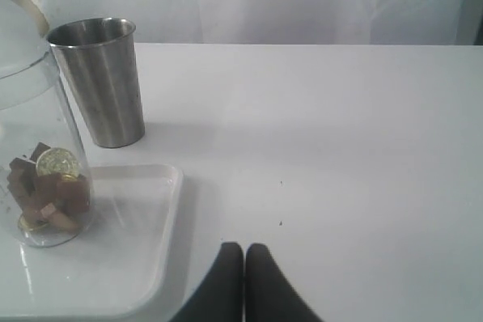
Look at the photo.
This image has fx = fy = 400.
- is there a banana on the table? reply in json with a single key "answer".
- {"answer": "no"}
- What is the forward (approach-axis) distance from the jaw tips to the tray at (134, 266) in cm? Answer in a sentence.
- The forward offset of the tray at (134, 266) from the gripper's fingertips along the approach axis is 17.9 cm.
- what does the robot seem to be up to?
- probably handling the jar or cup
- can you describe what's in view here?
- a white table with a clear jar on a white tray at the left, and a shiny metal cup standing just behind it. the jar has some brown chunks and gold-looking round pieces inside. the rest of the table is mostly empty, and dark gripper fingers poke in at the bottom.
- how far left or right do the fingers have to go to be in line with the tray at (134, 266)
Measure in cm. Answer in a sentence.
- In the left-right direction, the tray at (134, 266) is displaced from the claw by 8.4 cm to the left.
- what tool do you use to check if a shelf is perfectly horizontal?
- a spirit level
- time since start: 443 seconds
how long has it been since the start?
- 443 seconds
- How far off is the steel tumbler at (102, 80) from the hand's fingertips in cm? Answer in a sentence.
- Right now, the steel tumbler at (102, 80) is 35.4 cm from the gripper tips.
